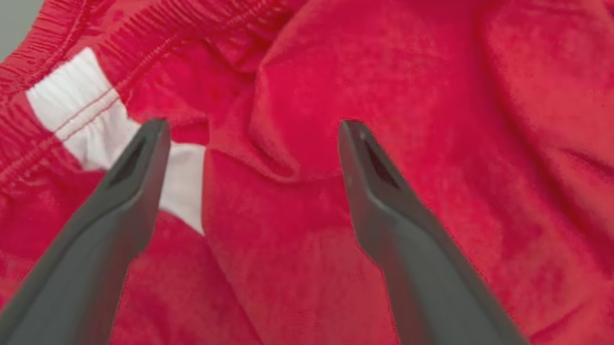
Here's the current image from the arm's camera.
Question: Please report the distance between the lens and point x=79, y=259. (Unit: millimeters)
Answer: About 65 millimeters

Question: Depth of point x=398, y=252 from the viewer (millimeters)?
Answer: About 75 millimeters

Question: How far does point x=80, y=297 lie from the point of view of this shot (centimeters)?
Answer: About 6.2 centimeters

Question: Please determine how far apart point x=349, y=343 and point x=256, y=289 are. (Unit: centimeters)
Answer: About 2.2 centimeters

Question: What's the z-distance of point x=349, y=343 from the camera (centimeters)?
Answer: About 9.4 centimeters

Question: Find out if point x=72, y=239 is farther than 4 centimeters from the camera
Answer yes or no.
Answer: Yes

